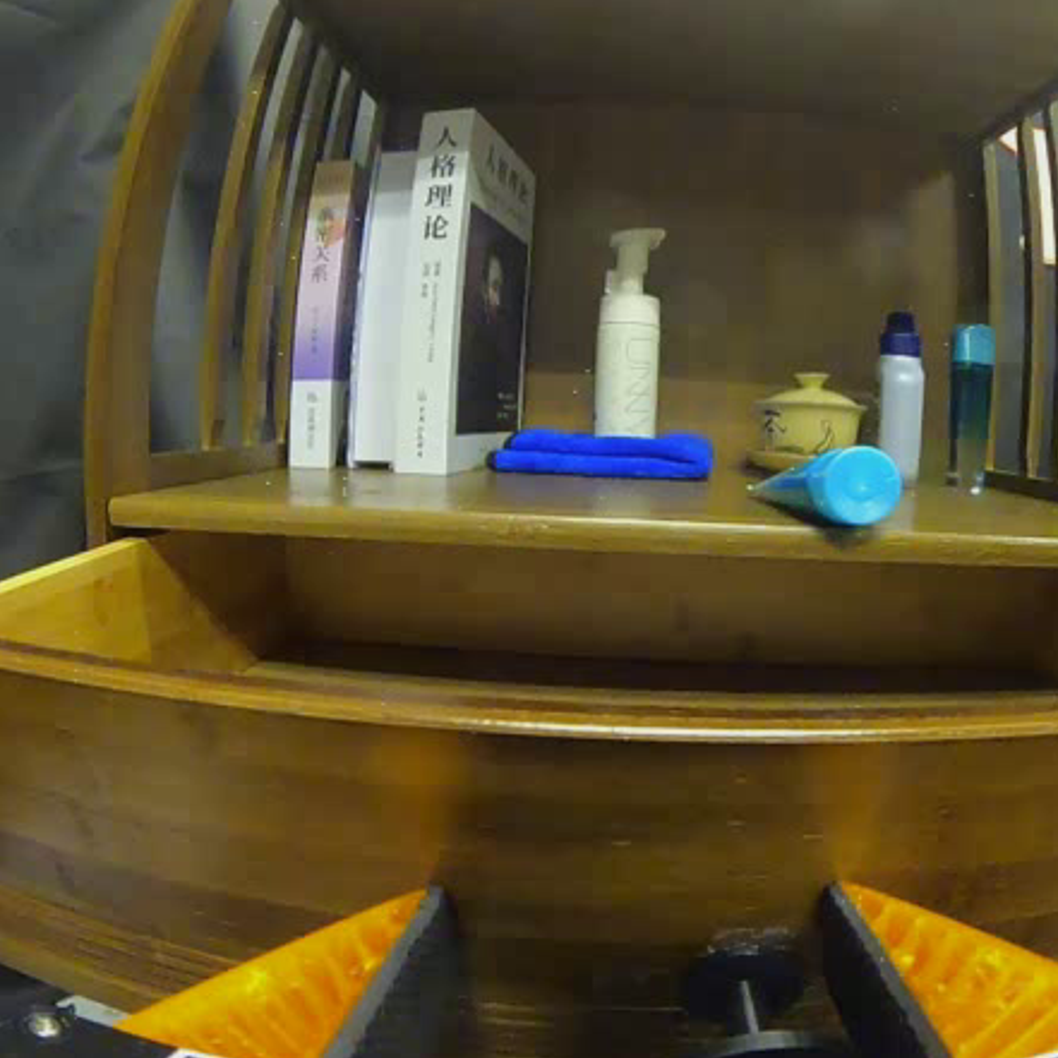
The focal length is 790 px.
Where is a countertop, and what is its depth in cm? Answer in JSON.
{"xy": [418, 505], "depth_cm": 31.1}
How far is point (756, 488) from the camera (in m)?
0.397
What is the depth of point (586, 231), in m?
0.609
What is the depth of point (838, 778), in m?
0.130
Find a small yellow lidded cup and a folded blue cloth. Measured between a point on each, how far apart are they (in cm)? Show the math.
Small yellow lidded cup: pixel (804, 413), depth: about 51.7 cm
Folded blue cloth: pixel (605, 457), depth: about 48.6 cm
Difference across the image: about 14.1 cm
Depth difference = 51.7 - 48.6 = 3.1 cm
Total distance = sqrt(difference across the image^2 + depth difference^2) = sqrt(14.1^2 + 3.1^2) = 14.4 cm
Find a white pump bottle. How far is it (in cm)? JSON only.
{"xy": [629, 341], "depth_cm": 53.6}
